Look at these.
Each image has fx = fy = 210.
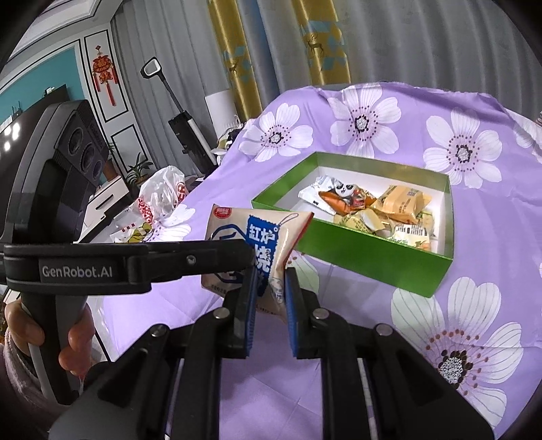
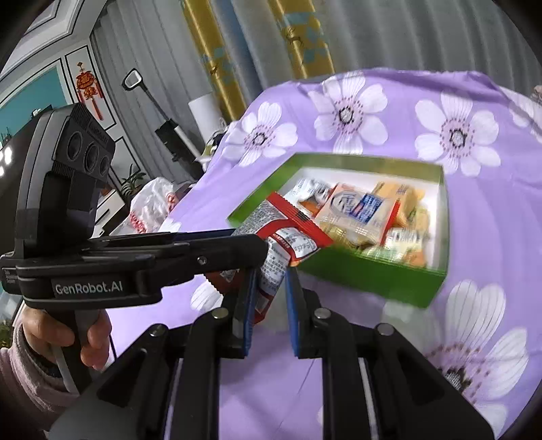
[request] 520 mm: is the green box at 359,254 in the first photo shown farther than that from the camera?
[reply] no
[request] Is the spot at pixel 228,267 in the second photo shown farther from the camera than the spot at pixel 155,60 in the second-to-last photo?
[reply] no
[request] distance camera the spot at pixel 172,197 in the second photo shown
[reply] about 782 mm
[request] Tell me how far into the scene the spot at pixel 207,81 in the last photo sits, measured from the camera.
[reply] about 1069 mm
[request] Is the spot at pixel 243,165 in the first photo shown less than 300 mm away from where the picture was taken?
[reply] no
